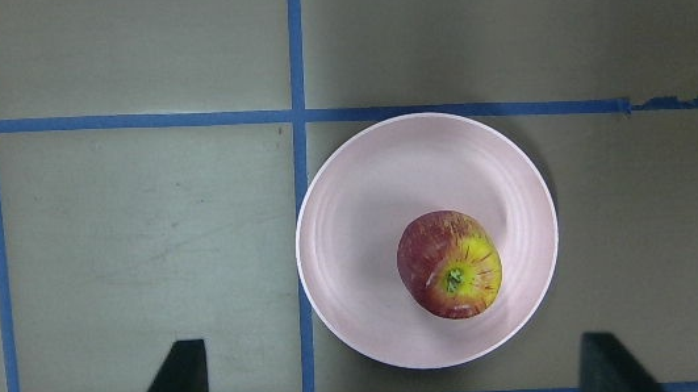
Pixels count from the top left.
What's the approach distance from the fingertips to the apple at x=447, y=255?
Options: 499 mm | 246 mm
246 mm
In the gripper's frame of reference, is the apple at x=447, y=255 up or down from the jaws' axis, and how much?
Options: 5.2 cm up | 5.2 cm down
5.2 cm down
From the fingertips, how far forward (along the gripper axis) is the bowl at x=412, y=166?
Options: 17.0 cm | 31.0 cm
31.0 cm
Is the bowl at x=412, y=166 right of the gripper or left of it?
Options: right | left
right
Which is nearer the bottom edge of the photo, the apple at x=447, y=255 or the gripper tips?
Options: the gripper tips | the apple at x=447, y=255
the gripper tips
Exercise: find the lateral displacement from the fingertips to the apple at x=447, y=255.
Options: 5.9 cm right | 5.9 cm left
5.9 cm right
